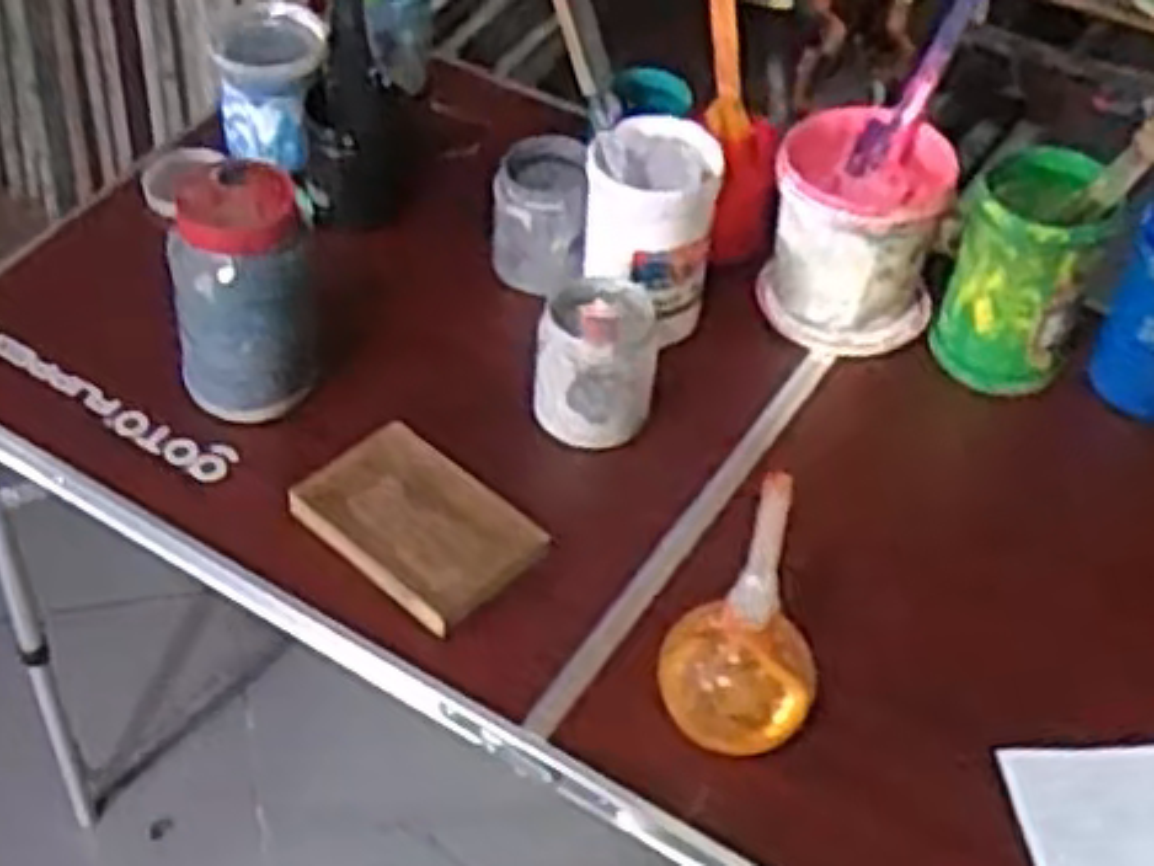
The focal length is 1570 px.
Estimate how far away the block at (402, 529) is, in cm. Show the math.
Edges: (336, 457), (499, 592)
Real size ~ 14.4 cm
Size in pixels = sqrt((499 - 336)**2 + (592 - 457)**2) = 212 px
Depth = focal length * real size / size in pixels = 1570 * 14.4 / 212 = 106.6 cm
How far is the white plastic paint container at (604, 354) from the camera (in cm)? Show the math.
Edges: (595, 278), (595, 451)
Real size ~ 12.4 cm
Size in pixels = 451 - 278 = 173 px
Depth = focal length * real size / size in pixels = 1570 * 12.4 / 173 = 112.5 cm
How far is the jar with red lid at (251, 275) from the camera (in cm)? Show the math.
Edges: (230, 159), (255, 424)
Real size ~ 19.0 cm
Size in pixels = sqrt((255 - 230)**2 + (424 - 159)**2) = 266 px
Depth = focal length * real size / size in pixels = 1570 * 19.0 / 266 = 112.1 cm
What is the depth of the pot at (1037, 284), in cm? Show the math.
Edges: (1074, 149), (971, 390)
Real size ~ 19.3 cm
Size in pixels = sqrt((1074 - 971)**2 + (390 - 149)**2) = 262 px
Depth = focal length * real size / size in pixels = 1570 * 19.3 / 262 = 115.7 cm
